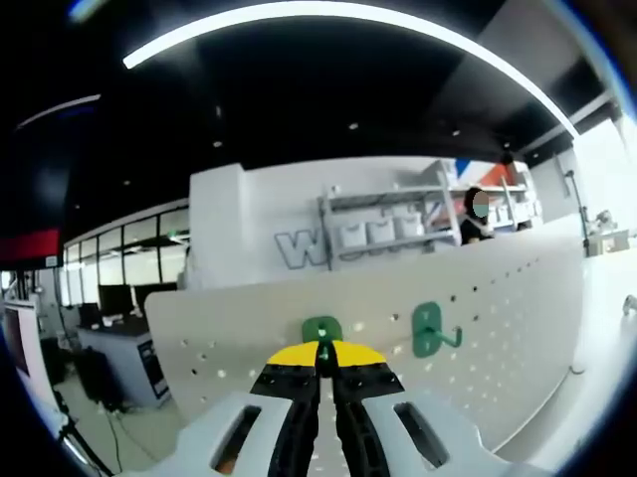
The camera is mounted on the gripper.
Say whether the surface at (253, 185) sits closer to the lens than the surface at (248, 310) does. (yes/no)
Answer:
No.
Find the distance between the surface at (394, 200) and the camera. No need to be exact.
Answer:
261 cm.
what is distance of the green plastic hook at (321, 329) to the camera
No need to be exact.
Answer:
11 cm.
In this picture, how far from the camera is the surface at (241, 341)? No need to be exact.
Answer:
12 cm.
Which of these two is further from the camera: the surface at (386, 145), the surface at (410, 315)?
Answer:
The surface at (386, 145).
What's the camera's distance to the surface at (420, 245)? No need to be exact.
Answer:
271 cm.
